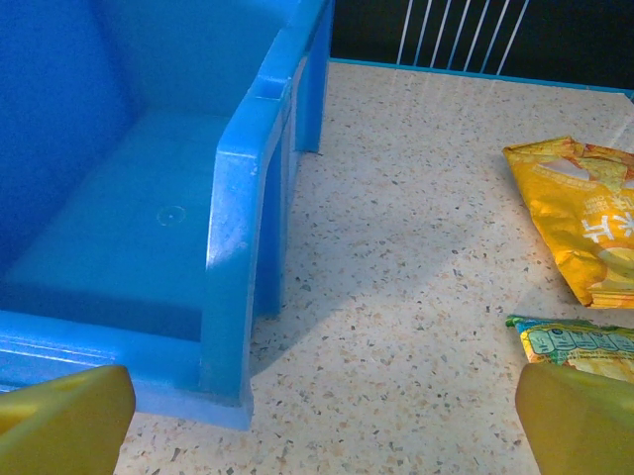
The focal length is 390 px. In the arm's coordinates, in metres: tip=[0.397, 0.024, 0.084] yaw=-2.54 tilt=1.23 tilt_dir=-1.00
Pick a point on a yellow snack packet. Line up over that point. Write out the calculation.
Yellow snack packet: pixel (579, 219)
Going straight down, the gripper lands at: (307, 468)
Gap right in the picture ≈ 0.155 m
Gap up in the picture ≈ 0.127 m
Picture right, in the arm's axes = (cos(yaw), sin(yaw)) = (cos(-2.54), sin(-2.54)) = (-0.824, -0.566)
Picture up, in the arm's axes = (-sin(yaw), cos(yaw)) = (0.566, -0.824)
Move = gap right × picture right + gap up × picture up = 0.155 × (-0.824, -0.566) + 0.127 × (0.566, -0.824) = (-0.056, -0.192) m
Target = tip + move = (0.397, 0.024) + (-0.056, -0.192) = (0.341, -0.168) m
Distance to move = √((-0.056)² + (-0.192)²) = 0.200 m
Lined up before moving (within 0.02 m)? 0.200 ≥ 0.02, so no
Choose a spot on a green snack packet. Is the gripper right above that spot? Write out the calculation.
Green snack packet: pixel (579, 346)
Going straight down, the gripper lands at: (307, 468)
Gap right in the picture ≈ 0.115 m
Gap up in the picture ≈ 0.044 m
Picture right, in the arm's axes = (cos(yaw), sin(yaw)) = (cos(-2.54), sin(-2.54)) = (-0.824, -0.566)
Picture up, in the arm's axes = (-sin(yaw), cos(yaw)) = (0.566, -0.824)
Move = gap right × picture right + gap up × picture up = 0.115 × (-0.824, -0.566) + 0.044 × (0.566, -0.824) = (-0.070, -0.101) m
Target = tip + move = (0.397, 0.024) + (-0.070, -0.101) = (0.327, -0.077) m
Distance to move = √((-0.070)² + (-0.101)²) = 0.123 m
Lined up (within 0.02 m)? 0.123 ≥ 0.02, so no
